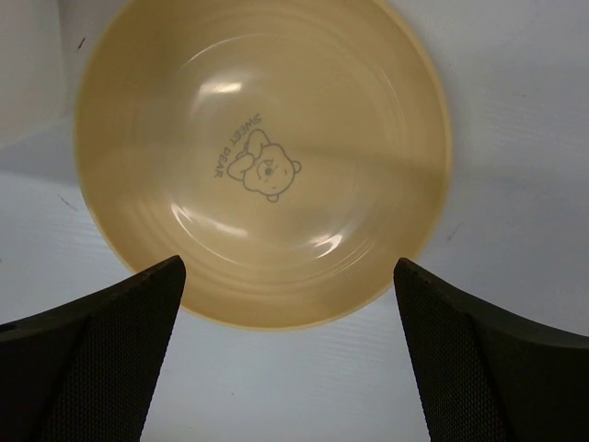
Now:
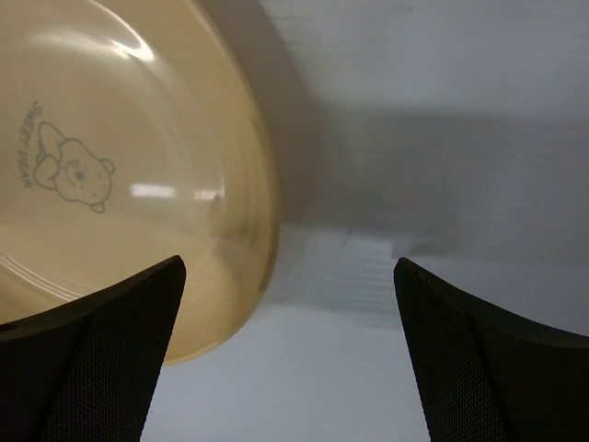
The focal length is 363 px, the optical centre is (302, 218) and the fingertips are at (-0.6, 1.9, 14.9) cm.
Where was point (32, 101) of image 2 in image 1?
[256, 113]
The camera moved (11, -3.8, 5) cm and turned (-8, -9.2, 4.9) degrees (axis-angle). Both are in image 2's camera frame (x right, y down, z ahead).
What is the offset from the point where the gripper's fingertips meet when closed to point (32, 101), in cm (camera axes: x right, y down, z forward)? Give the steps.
Match in image 1: (256, 113)
Lens distortion: small
Corrected for the turn = (256, 113) rotated by (8, 9.2, -4.9) degrees = (302, 59)
Parallax in x = 302 − 32 = 270 px
Pixels from centre = 302 − 302 = 0 px
Depth = (focal length × move right − pixels from centre × move ahead) / parallax = (363 × 11 − 0 × 5) / 270 = (3993 − 0) / 270 = 3993 / 270 = 14.8 cm
Right of the camera ≈ -11.2 cm
Down from the camera ≈ -4.8 cm
From the fingertips = (right, down, depth) − fingertips = (-11.2, -4.8, 14.8) − (-0.6, 1.9, 14.9) = (-10.6, -6.7, -0.1) cm
Is that point where the fingertips would close? no
